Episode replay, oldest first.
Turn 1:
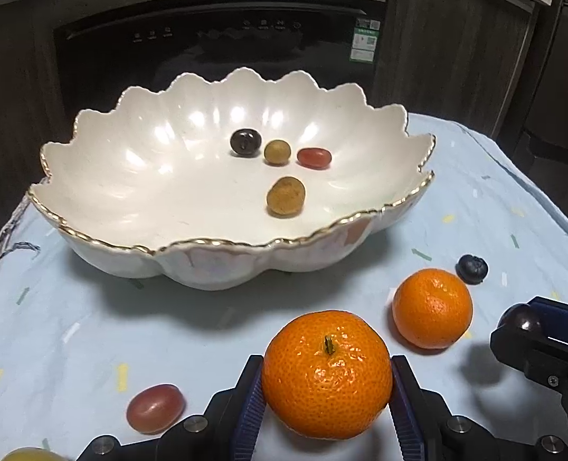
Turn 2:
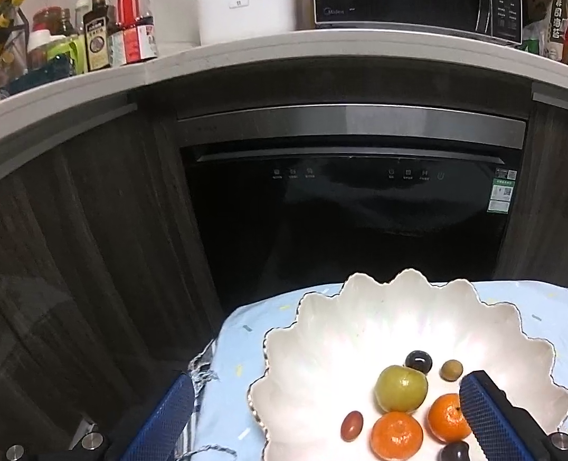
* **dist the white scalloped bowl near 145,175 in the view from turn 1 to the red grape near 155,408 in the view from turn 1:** 20 centimetres
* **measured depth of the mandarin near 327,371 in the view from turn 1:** 9 centimetres
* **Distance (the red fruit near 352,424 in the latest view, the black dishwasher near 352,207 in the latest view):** 38 centimetres
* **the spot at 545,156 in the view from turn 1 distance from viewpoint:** 51 centimetres
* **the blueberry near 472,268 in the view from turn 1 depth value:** 19 centimetres
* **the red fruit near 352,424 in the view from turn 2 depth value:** 24 centimetres
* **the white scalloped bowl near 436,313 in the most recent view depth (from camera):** 32 centimetres
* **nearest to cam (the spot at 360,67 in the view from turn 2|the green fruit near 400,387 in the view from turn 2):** the green fruit near 400,387 in the view from turn 2
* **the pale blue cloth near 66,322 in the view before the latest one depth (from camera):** 16 centimetres
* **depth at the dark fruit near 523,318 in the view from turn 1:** 11 centimetres
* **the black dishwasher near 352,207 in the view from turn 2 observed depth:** 55 centimetres
